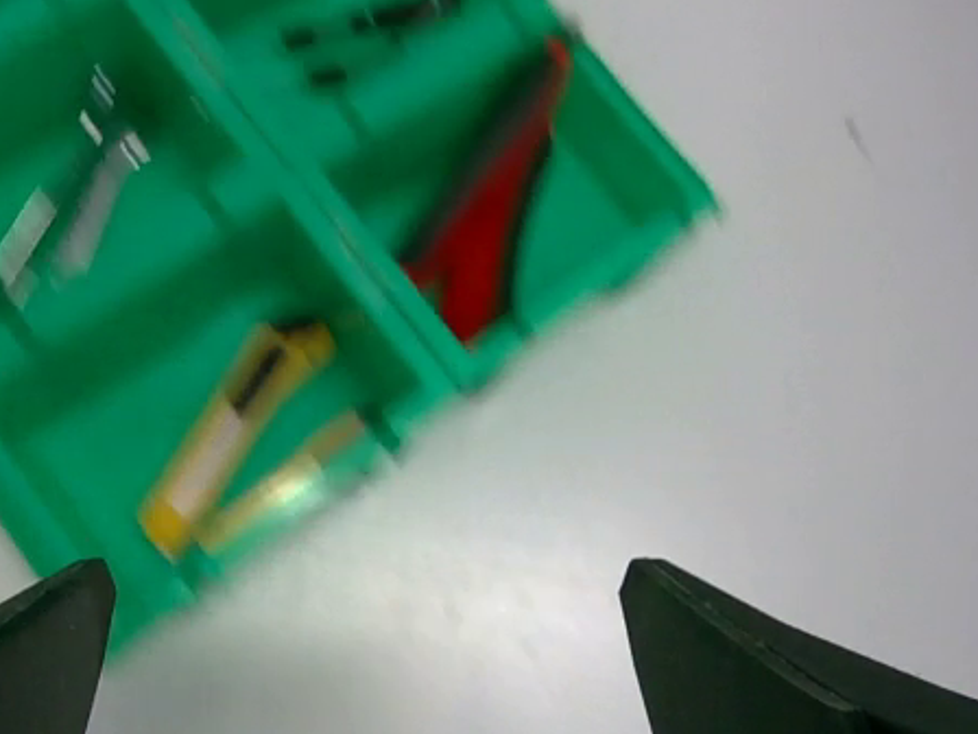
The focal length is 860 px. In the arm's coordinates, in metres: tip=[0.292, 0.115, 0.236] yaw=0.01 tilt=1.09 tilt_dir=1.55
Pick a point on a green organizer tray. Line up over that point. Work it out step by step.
Green organizer tray: at (273, 202)
Where the gripper would land: (339, 630)
Error right in the picture ≈ -0.028 m
Error up in the picture ≈ 0.167 m
Picture right, in the arm's axes = (cos(yaw), sin(yaw)) = (cos(0.01), sin(0.01)) = (1.000, 0.010)
Picture up, in the arm's axes = (-sin(yaw), cos(yaw)) = (-0.010, 1.000)
Move = error right × picture right + error up × picture up = -0.028 × (1.000, 0.010) + 0.167 × (-0.010, 1.000) = (-0.030, 0.167) m
Target = tip + move = (0.292, 0.115) + (-0.030, 0.167) = (0.262, 0.282) m
Distance to move = √((-0.030)² + 0.167²) = 0.170 m
Already lined up (within 0.02 m)? 0.170 ≥ 0.02, so no
